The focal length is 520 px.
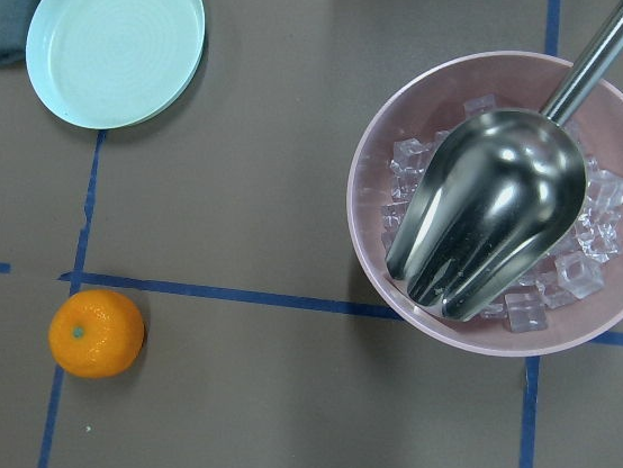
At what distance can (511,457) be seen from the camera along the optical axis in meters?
0.396

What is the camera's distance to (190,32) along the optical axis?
1.637ft

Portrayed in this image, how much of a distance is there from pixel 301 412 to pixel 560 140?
282mm

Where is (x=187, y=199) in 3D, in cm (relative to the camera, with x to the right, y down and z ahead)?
(-11.4, -3.1, 47.6)

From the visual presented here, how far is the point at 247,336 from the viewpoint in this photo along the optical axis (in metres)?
0.446

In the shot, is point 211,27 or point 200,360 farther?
point 211,27

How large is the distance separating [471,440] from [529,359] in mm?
77

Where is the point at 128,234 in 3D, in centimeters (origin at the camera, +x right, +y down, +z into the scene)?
(-17.0, 0.1, 48.1)

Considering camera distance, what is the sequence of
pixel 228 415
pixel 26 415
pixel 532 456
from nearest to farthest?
pixel 532 456 < pixel 228 415 < pixel 26 415

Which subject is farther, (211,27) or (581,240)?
(211,27)

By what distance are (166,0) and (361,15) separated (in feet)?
0.631

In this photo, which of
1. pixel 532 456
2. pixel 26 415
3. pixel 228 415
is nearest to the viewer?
pixel 532 456

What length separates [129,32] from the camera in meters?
0.512

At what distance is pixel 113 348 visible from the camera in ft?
1.369

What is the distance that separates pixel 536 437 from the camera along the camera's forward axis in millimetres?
396

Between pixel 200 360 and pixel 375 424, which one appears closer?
pixel 375 424

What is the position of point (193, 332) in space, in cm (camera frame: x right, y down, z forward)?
(-10.3, 8.7, 45.5)

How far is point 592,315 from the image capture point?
1.095ft

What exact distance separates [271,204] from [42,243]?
0.747ft

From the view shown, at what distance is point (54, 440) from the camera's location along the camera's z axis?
0.460 metres

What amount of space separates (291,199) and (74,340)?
0.213 m

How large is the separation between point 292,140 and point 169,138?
11.9 centimetres

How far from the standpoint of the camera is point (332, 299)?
0.439m
